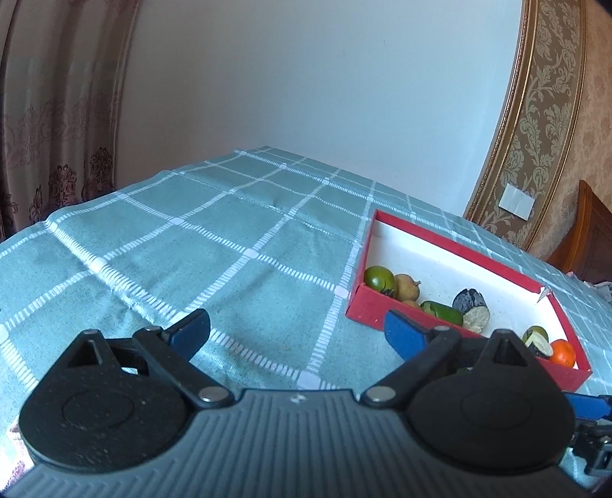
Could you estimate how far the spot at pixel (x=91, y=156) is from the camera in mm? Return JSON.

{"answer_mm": 767}

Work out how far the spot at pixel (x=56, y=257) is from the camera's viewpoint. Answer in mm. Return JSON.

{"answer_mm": 176}

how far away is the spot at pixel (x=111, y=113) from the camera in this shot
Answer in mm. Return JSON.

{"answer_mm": 744}

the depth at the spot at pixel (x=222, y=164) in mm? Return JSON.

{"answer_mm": 487}

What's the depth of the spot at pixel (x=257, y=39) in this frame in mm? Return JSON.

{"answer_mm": 699}

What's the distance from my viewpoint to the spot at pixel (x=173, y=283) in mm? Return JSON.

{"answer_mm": 201}

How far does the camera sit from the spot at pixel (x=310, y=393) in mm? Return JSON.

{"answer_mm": 62}

